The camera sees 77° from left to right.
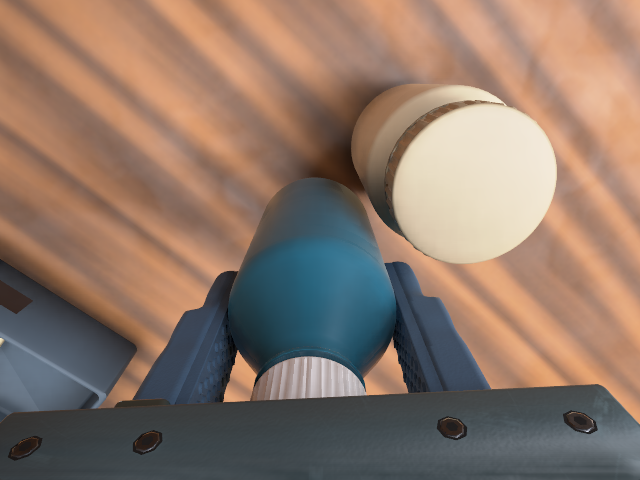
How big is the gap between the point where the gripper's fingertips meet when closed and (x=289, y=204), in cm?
3.5

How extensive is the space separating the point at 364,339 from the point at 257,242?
0.051m

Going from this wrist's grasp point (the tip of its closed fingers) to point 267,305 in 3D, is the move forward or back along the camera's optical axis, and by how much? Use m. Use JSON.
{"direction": "back", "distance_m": 0.052}

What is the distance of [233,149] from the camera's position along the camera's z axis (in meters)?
0.242

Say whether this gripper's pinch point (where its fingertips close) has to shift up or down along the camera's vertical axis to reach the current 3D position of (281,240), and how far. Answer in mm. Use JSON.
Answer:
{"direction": "up", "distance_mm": 19}

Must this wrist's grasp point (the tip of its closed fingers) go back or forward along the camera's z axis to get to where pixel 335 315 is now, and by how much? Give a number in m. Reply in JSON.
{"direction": "back", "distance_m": 0.056}

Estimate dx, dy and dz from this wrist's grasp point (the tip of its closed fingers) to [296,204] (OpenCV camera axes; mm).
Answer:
(-7, -34, -5)

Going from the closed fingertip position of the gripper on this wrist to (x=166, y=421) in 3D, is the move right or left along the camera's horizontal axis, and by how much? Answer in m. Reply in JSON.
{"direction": "left", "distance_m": 0.025}

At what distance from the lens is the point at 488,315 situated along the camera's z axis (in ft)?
0.942

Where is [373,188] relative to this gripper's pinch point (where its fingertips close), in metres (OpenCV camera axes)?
(0.024, -0.041, 0.004)

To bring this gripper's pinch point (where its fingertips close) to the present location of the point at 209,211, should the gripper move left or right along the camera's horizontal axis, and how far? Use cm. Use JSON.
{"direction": "left", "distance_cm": 6.8}

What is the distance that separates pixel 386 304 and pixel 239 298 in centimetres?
4.4

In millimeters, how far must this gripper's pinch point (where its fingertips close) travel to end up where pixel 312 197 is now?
37

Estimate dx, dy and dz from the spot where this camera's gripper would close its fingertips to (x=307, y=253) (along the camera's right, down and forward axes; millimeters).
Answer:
(-1, -16, -46)

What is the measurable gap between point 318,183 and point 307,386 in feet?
0.388

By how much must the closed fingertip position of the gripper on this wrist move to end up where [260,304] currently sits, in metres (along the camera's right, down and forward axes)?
(-0.015, -0.001, -0.050)

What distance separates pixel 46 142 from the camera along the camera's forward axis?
23.9 centimetres

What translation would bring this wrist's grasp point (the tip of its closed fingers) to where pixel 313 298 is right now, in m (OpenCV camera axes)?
(0.000, -0.004, -0.055)

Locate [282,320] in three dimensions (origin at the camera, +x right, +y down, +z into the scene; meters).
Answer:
(-0.010, 0.021, 0.106)

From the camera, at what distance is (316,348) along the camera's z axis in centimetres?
9.4
